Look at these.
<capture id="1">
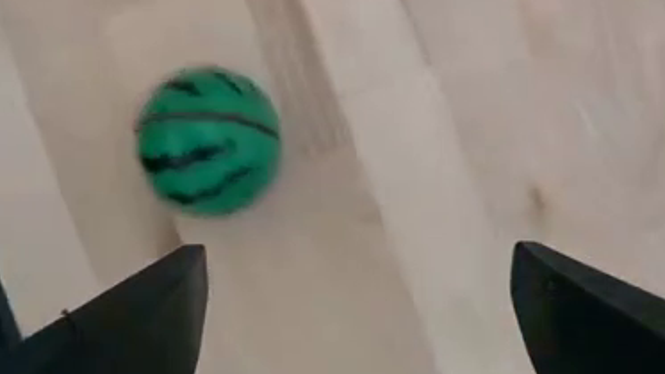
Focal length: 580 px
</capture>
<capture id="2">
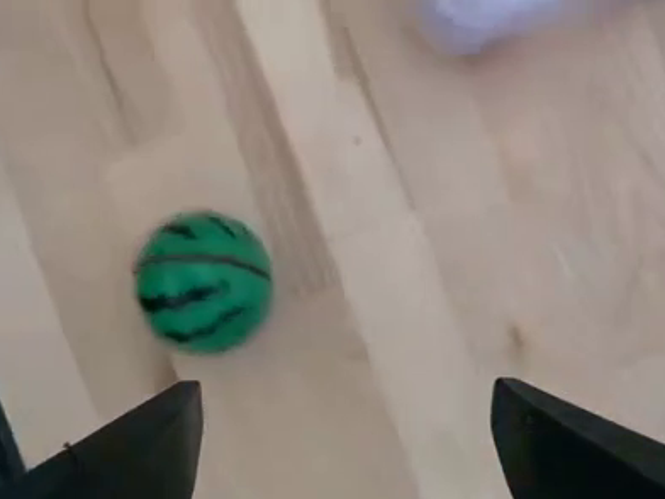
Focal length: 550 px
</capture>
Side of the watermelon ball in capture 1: left.
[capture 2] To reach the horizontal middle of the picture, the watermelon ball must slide right.
